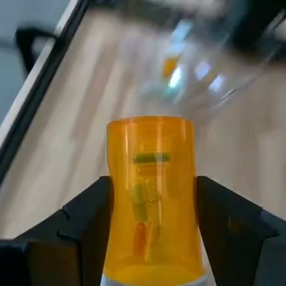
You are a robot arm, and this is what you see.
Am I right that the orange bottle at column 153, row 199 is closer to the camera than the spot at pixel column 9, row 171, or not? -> yes
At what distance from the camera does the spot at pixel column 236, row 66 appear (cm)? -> 54.2
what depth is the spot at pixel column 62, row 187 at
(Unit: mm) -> 376
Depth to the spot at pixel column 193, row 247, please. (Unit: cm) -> 9.6
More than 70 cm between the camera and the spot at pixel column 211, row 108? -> no
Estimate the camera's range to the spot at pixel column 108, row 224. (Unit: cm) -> 9.5
